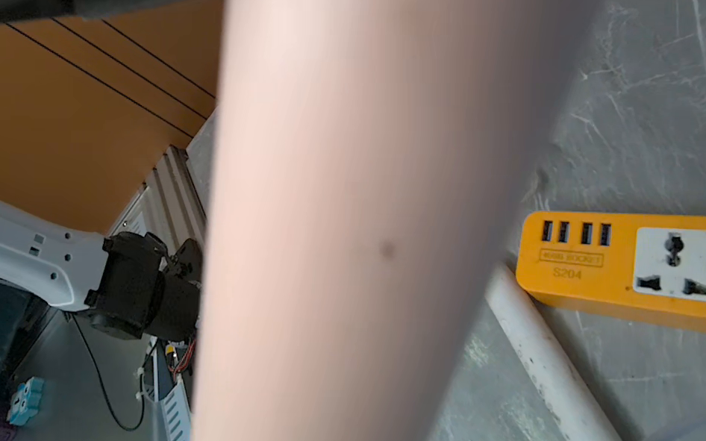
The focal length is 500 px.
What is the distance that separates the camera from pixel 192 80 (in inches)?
28.95

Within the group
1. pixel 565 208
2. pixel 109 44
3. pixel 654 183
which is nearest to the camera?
pixel 654 183

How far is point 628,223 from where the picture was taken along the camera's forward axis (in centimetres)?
31.0

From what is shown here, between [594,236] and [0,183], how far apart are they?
75.6 cm

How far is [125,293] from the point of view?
0.464m

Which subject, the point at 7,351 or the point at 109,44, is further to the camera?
the point at 7,351

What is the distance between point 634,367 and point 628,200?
3.71 inches

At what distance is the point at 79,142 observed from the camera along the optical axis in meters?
0.702

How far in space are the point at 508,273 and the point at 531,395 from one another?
7.1cm

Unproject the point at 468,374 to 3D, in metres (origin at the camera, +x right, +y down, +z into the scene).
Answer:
(0.074, 0.094, 0.368)

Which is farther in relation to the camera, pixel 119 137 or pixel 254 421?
pixel 119 137

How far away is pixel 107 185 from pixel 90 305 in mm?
378

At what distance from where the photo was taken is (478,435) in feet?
1.149

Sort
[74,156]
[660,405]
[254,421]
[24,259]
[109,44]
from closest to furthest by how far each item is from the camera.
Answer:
1. [254,421]
2. [660,405]
3. [24,259]
4. [109,44]
5. [74,156]

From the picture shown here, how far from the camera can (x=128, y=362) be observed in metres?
0.634

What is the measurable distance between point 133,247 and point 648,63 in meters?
0.448

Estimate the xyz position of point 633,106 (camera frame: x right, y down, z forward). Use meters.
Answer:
(0.184, -0.074, 0.361)

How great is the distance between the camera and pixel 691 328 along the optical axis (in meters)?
0.299

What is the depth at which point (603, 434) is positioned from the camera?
29.6cm

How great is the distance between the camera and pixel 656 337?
313 millimetres

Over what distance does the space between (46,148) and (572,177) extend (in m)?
0.684

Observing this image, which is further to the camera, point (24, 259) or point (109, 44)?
point (109, 44)

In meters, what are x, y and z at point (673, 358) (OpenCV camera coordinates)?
(0.167, 0.066, 0.305)
